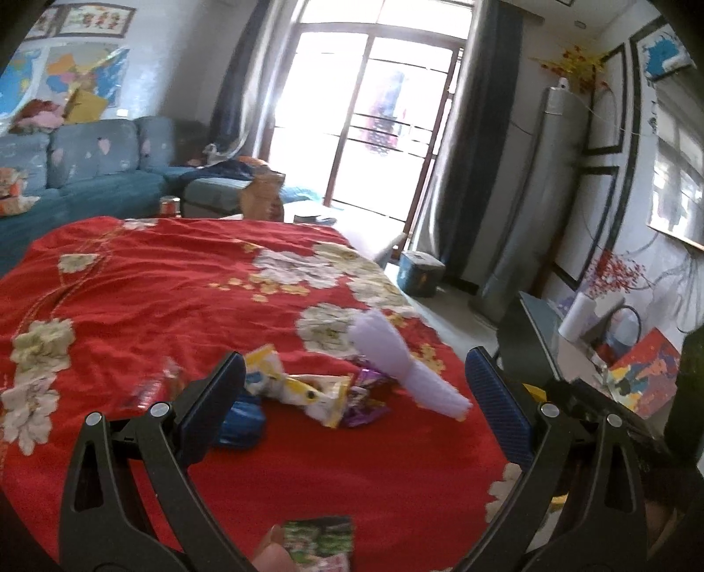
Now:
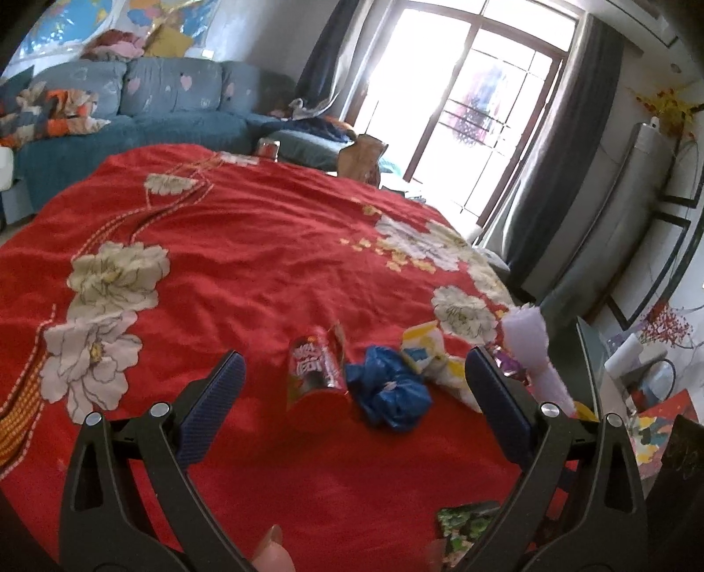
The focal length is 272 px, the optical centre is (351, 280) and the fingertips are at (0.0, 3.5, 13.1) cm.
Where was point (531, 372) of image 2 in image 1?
[396, 376]
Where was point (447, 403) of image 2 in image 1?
[290, 420]
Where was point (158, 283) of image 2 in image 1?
[69, 348]
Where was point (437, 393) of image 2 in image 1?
[278, 411]
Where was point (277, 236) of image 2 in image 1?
[153, 294]
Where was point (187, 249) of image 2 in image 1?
[86, 318]
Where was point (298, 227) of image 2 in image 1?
[173, 280]
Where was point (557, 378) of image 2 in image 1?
[436, 376]
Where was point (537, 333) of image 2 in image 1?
[383, 336]
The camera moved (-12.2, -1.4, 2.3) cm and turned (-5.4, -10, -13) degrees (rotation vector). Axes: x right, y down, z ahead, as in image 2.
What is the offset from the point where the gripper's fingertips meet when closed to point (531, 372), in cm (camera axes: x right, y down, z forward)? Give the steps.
Same point in image 1: (396, 376)
Lens distortion: too large to triangulate
Depth by eye ≈ 22.8 cm
Right of the camera ≈ 18.9 cm
Down from the camera ≈ 9.7 cm
Offset = (right, down, depth) − fingertips = (18.9, 9.7, 22.8) − (0.0, 3.5, 13.1) = (18.9, 6.2, 9.7) cm
Would closing now pinch that exact spot? no
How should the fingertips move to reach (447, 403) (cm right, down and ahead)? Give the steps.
Same point in image 1: (290, 420)
Lens distortion: too large to triangulate
Depth by eye ≈ 21.6 cm
Right of the camera ≈ 8.6 cm
Down from the camera ≈ 11.1 cm
Offset = (right, down, depth) − fingertips = (8.6, 11.1, 21.6) − (0.0, 3.5, 13.1) = (8.6, 7.6, 8.5) cm
Would closing now pinch that exact spot? no
